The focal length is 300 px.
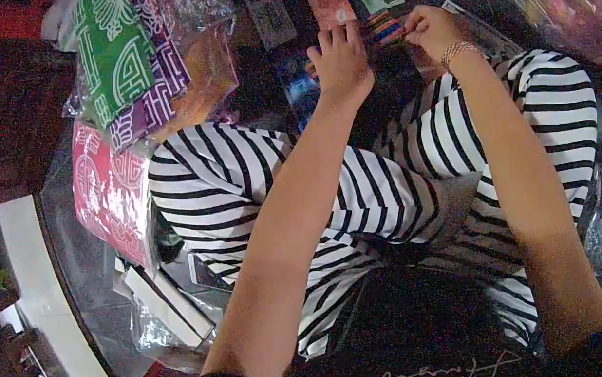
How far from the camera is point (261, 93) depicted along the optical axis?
19.48 inches

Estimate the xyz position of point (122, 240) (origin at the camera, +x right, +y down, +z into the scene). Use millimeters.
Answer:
(-427, 105, 613)

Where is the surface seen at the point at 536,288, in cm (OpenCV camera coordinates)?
(21.7, 8.7, 20.3)

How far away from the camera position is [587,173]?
9.58 inches

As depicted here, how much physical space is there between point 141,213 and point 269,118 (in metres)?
0.319

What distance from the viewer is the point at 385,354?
287 millimetres

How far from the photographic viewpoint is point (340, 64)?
1.232ft

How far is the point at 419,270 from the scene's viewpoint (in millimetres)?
344

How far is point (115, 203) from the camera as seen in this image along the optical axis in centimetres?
57.6

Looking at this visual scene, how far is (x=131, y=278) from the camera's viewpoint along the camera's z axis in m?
0.718

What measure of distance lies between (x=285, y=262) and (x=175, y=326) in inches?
24.71

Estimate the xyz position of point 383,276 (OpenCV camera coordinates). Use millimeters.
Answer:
(103, 109, 356)

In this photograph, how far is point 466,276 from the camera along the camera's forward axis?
0.316 meters

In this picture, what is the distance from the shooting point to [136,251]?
0.606 metres
